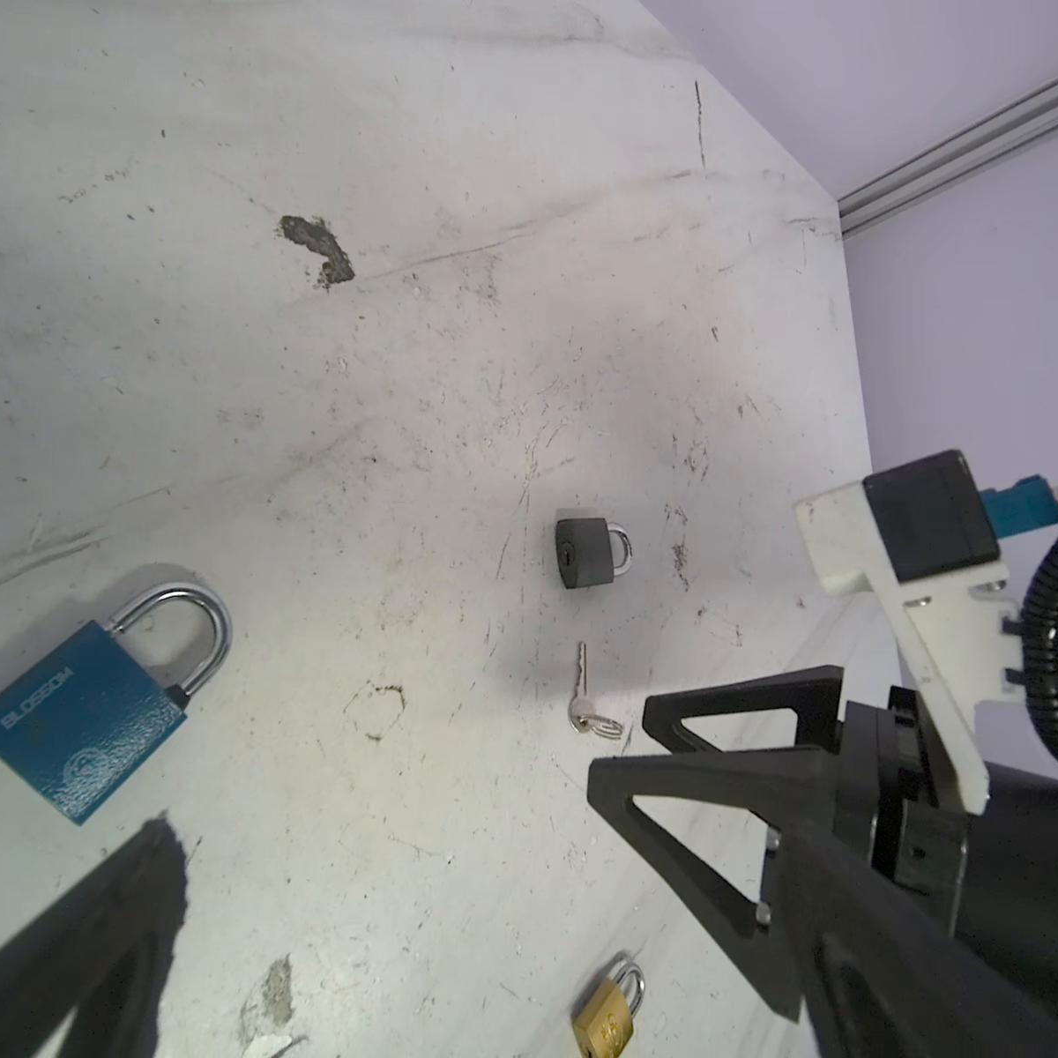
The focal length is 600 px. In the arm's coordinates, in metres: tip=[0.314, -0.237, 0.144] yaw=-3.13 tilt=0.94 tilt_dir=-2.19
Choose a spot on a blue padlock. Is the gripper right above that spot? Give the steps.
Blue padlock: pixel (83, 718)
Spot straight below the gripper: (231, 776)
Gap right in the picture ≈ -0.044 m
Gap up in the picture ≈ 0.020 m
Picture right, in the arm's axes = (cos(yaw), sin(yaw)) = (cos(-3.13), sin(-3.13)) = (-1.000, -0.012)
Picture up, in the arm's axes = (-sin(yaw), cos(yaw)) = (0.012, -1.000)
Move = gap right × picture right + gap up × picture up = -0.044 × (-1.000, -0.012) + 0.020 × (0.012, -1.000) = (0.044, -0.019) m
Goal = tip + move = (0.314, -0.237) + (0.044, -0.019) = (0.358, -0.256) m
Length of the move = √(0.044² + (-0.019)²) = 0.048 m
Lined up (within 0.02 m)? 0.048 ≥ 0.02, so no
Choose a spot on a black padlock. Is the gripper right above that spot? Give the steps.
Black padlock: pixel (588, 567)
Spot straight below the gripper: (231, 776)
Gap right in the picture ≈ 0.156 m
Gap up in the picture ≈ 0.077 m
Picture right, in the arm's axes = (cos(yaw), sin(yaw)) = (cos(-3.13), sin(-3.13)) = (-1.000, -0.012)
Picture up, in the arm's axes = (-sin(yaw), cos(yaw)) = (0.012, -1.000)
Move = gap right × picture right + gap up × picture up = 0.156 × (-1.000, -0.012) + 0.077 × (0.012, -1.000) = (-0.155, -0.079) m
Goal = tip + move = (0.314, -0.237) + (-0.155, -0.079) = (0.159, -0.316) m
Length of the move = √((-0.155)² + (-0.079)²) = 0.174 m
Lined up (within 0.02 m)? 0.174 ≥ 0.02, so no
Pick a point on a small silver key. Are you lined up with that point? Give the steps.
Small silver key: pixel (583, 711)
Spot straight below the gripper: (231, 776)
Gap right in the picture ≈ 0.163 m
Gap up in the picture ≈ 0.014 m
Picture right, in the arm's axes = (cos(yaw), sin(yaw)) = (cos(-3.13), sin(-3.13)) = (-1.000, -0.012)
Picture up, in the arm's axes = (-sin(yaw), cos(yaw)) = (0.012, -1.000)
Move = gap right × picture right + gap up × picture up = 0.163 × (-1.000, -0.012) + 0.014 × (0.012, -1.000) = (-0.163, -0.016) m
Goal = tip + move = (0.314, -0.237) + (-0.163, -0.016) = (0.151, -0.253) m
Length of the move = √((-0.163)² + (-0.016)²) = 0.164 m
Lined up (within 0.02 m)? 0.164 ≥ 0.02, so no
